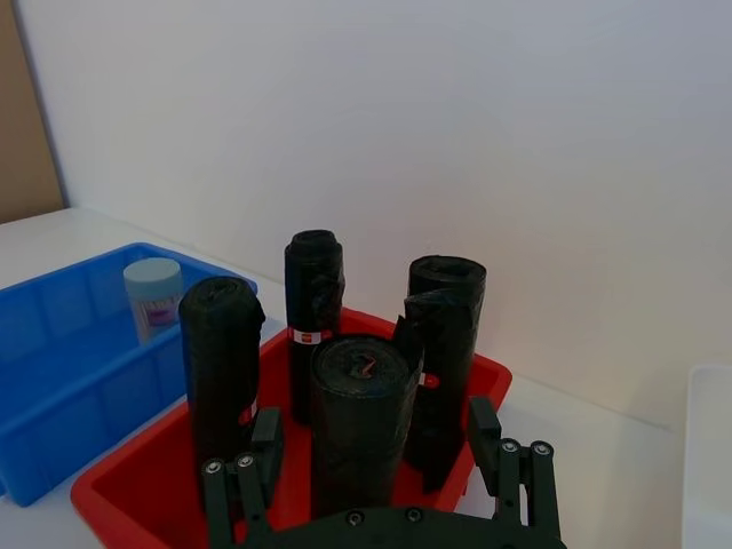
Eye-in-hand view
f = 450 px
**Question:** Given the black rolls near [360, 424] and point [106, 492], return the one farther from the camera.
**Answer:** point [106, 492]

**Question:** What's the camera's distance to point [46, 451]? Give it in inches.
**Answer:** 11.4 inches

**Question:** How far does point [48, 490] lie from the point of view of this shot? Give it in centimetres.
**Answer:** 30.2 centimetres

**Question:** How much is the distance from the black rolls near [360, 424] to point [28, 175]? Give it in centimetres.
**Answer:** 80.5 centimetres

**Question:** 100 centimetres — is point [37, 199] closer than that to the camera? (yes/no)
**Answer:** yes

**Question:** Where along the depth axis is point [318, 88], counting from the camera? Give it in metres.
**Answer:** 0.446 metres

